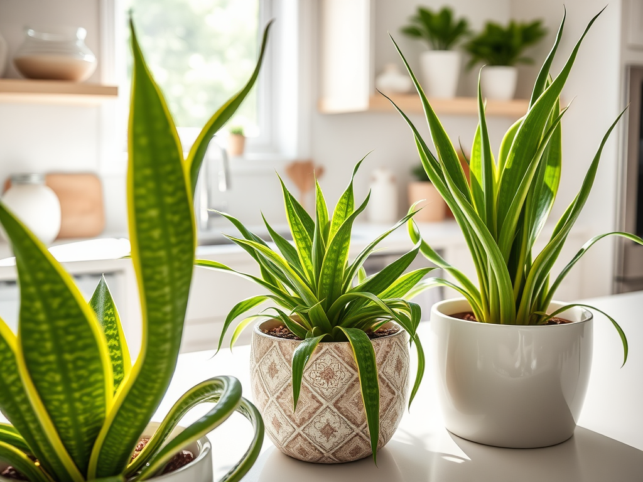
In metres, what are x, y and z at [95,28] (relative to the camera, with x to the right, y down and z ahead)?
(-0.92, -0.86, 2.64)

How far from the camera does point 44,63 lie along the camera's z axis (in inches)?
90.8

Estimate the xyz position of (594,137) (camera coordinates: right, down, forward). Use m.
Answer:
(1.35, -0.52, 3.22)

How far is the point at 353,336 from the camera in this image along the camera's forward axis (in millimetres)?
564

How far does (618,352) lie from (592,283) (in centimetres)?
237

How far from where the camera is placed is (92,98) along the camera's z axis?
2.37 meters

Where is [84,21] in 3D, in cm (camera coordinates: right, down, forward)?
(-95, -88, 261)

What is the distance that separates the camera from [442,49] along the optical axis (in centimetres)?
320

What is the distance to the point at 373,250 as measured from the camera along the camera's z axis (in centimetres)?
62

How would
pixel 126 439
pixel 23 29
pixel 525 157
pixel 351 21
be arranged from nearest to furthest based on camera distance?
pixel 126 439, pixel 525 157, pixel 23 29, pixel 351 21

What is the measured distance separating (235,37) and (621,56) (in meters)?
1.82

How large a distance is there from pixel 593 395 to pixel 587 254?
2685 millimetres

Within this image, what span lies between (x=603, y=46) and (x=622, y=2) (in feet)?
0.69

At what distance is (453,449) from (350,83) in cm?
244

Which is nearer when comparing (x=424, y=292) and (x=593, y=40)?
(x=424, y=292)

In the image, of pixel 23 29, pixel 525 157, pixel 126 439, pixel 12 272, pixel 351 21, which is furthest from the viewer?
pixel 351 21

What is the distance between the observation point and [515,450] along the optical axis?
2.15 feet

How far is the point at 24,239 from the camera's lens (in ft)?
1.10

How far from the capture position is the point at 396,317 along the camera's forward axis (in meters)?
0.57

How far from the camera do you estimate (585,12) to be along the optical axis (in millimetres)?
3168

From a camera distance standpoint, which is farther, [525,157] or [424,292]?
[424,292]

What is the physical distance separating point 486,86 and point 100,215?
2.00 meters
